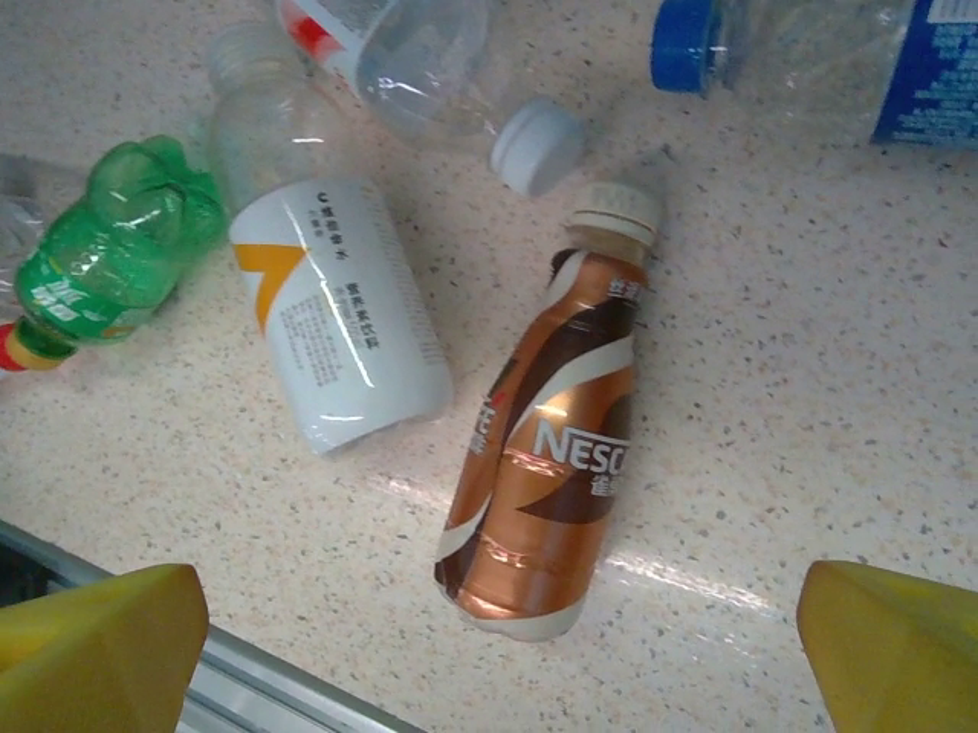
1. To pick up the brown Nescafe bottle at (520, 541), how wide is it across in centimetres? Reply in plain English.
It measures about 5.0 centimeters.
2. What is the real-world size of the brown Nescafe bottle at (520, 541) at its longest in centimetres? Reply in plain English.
Approximately 16.4 centimeters.
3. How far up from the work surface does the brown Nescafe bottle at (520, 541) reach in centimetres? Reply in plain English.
Its top is 6.4 centimeters up.
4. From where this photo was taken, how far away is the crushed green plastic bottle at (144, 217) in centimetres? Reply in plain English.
It's roughly 27.5 centimeters from the lens.
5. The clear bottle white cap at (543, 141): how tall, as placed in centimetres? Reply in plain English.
I'd say 4.7 centimeters.
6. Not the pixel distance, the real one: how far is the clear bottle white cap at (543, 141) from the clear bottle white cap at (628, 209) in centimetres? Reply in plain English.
That's roughly 3.9 centimeters.
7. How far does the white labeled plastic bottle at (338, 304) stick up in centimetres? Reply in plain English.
It's 6.9 centimeters tall.
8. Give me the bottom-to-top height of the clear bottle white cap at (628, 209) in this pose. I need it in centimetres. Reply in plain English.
I'd say 2.8 centimeters.
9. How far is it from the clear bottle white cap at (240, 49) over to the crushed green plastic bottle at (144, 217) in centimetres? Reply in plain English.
The distance is about 8.8 centimeters.
